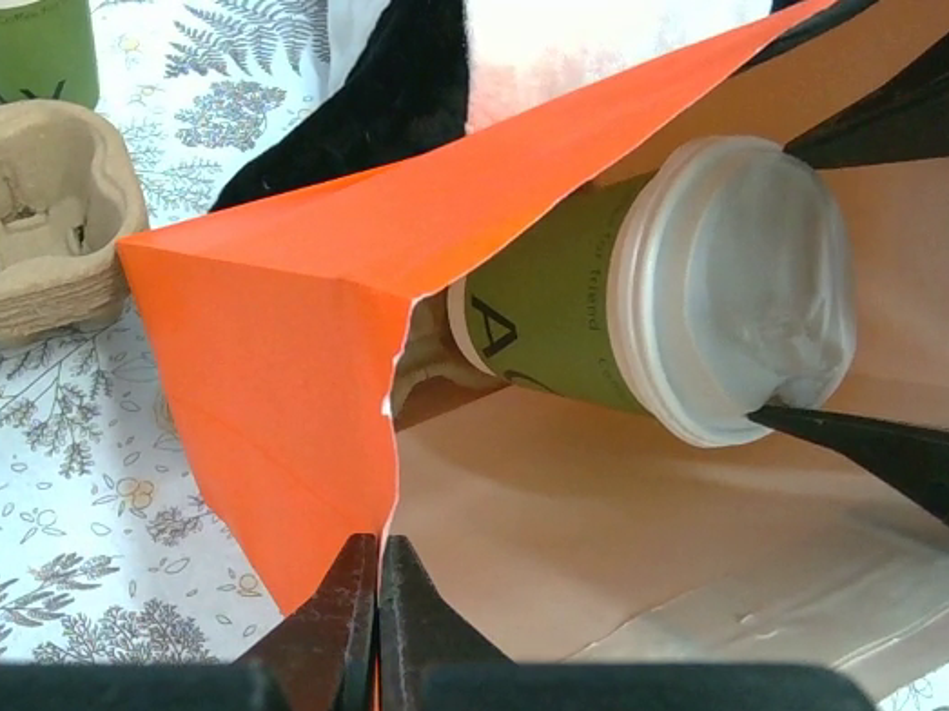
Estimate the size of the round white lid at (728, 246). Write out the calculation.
Actual span ≈ 8.3 cm
Endpoints: (723, 136), (739, 443)
Span in pixels = √((739 - 723)² + (443 - 136)²) = 307 px
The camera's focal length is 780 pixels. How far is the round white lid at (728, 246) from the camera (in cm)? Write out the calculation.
Depth = focal length × actual span / span in pixels = 780 × 8.3 / 307 = 21.1 cm
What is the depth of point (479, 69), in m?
0.355
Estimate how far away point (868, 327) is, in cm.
23.0
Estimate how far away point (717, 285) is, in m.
0.210
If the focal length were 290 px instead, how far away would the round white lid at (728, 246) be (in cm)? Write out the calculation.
Depth = focal length × actual span / span in pixels = 290 × 8.3 / 307 = 7.8 cm
